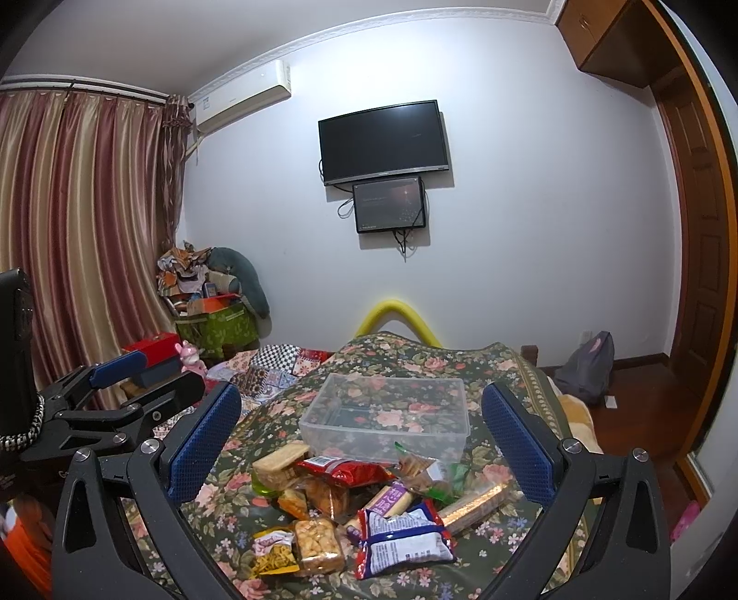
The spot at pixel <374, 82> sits 138 cm from the camera.
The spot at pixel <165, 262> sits 176 cm from the camera.
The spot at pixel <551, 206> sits 129 cm from the camera.
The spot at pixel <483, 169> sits 136 cm from the camera.
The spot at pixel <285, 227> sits 179 cm from the camera.
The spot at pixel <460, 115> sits 130 cm from the camera.
